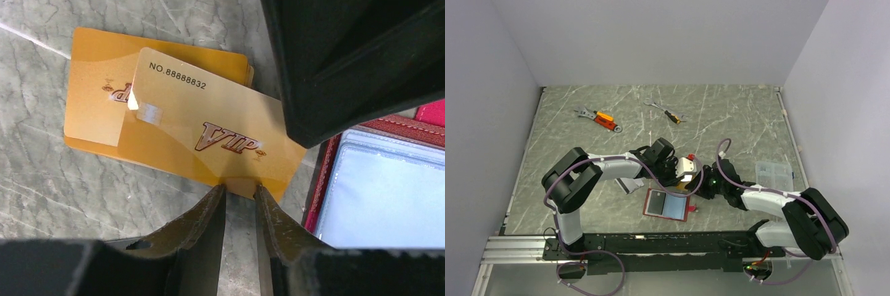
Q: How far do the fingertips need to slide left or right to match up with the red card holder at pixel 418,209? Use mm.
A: About 90mm right.
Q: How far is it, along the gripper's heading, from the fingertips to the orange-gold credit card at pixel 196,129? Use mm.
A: 15mm.
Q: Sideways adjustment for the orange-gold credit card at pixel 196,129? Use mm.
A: 20mm left, approximately.
